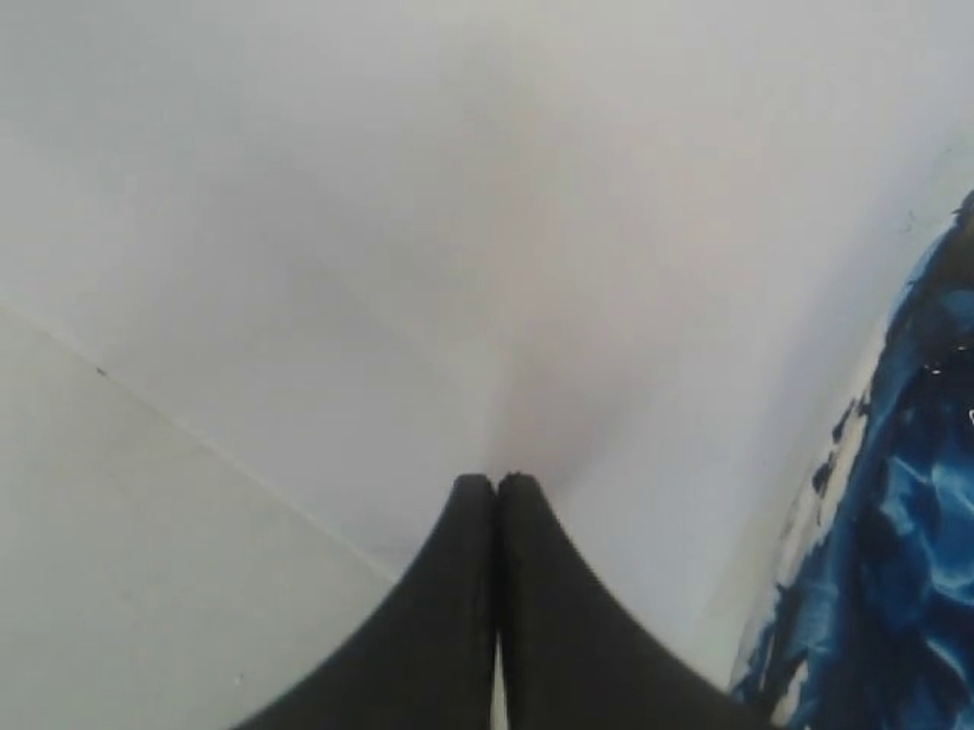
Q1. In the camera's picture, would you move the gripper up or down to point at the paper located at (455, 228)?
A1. Up

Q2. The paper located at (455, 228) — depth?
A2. About 13.8 cm

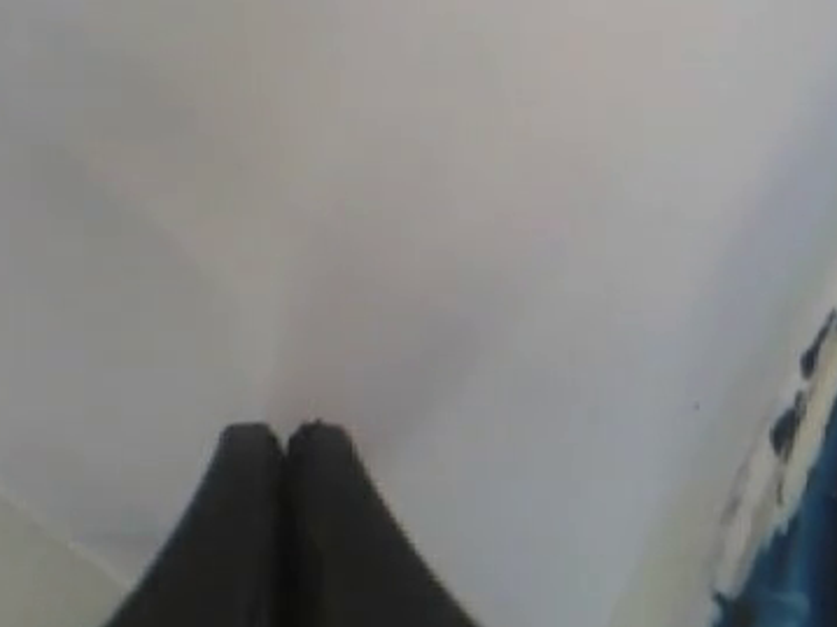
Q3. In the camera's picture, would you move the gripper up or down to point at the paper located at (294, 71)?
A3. Up

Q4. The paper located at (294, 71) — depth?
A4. About 14.1 cm

